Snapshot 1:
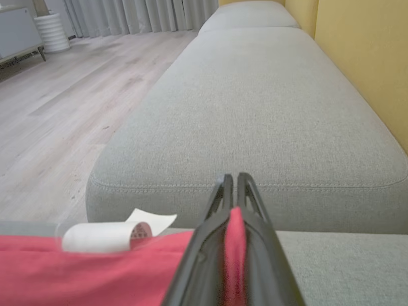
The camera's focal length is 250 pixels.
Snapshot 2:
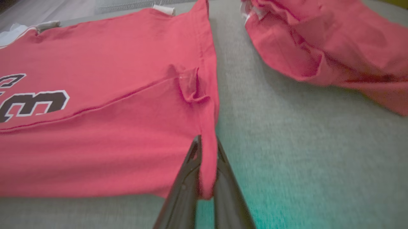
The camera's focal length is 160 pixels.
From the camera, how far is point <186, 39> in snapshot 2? Approximately 0.16 m.
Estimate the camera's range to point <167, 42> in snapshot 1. Approximately 2.72 m.
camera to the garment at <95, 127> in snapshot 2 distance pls Approximately 0.12 m.
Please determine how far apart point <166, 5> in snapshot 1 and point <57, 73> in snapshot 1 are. Approximately 1.60 m.
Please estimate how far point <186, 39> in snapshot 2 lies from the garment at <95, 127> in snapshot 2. Approximately 0.12 m.
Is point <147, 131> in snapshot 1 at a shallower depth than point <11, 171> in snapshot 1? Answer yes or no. Yes.
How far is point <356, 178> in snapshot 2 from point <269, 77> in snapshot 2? Approximately 0.10 m.
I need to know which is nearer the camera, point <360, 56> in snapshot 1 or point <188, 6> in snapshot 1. Point <360, 56> in snapshot 1.
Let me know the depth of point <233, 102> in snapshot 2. Approximately 0.13 m.
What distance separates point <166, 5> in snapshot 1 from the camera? Approximately 3.08 m.
